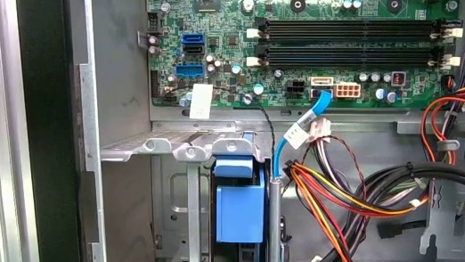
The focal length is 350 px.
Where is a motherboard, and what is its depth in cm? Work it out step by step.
Position in the image: (274, 20)
Edges: (149, 21), (459, 21)
Size in pixels = 459 − 149 = 310 px
Real size ≈ 24.1 cm
Depth = focal length × real size / size in pixels = 350 × 24.1 / 310 = 27.2 cm
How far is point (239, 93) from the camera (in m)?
0.292
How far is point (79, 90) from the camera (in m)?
0.144
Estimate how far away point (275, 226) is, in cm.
17.3
